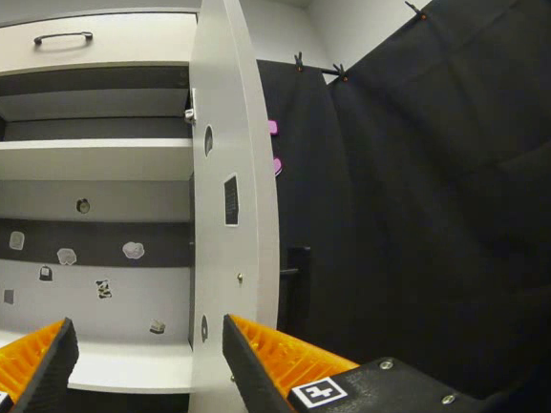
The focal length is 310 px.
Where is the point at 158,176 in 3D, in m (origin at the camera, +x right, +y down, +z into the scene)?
(-0.277, -0.080, 0.687)

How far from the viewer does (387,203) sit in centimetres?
107.1

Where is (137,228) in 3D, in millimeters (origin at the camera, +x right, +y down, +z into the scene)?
(-345, 68, 717)

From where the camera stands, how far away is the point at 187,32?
49.1 centimetres

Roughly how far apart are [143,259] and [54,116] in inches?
19.26

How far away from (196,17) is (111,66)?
23.6 centimetres

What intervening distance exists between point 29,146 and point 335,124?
3.786ft

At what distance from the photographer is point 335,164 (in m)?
1.217

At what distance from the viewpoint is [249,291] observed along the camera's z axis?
0.208 meters

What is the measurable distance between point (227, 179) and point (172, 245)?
54.4 centimetres

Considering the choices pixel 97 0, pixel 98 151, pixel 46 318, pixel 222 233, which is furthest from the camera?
pixel 97 0

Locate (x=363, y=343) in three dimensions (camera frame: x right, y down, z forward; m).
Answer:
(0.396, 0.575, 1.041)

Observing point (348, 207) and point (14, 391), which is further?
point (348, 207)

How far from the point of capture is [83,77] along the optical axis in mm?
438

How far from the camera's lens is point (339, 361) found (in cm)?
10.5

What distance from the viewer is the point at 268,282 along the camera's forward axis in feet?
0.649

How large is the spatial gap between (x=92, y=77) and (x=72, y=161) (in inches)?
7.56

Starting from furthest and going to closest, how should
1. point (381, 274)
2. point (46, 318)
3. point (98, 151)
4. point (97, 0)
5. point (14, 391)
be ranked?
1. point (97, 0)
2. point (381, 274)
3. point (46, 318)
4. point (98, 151)
5. point (14, 391)

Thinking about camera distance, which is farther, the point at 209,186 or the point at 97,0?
the point at 97,0

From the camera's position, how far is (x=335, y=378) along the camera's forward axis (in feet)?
0.285

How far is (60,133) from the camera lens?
61.5cm

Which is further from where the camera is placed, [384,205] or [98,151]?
[384,205]

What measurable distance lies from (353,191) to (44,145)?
110.3 centimetres
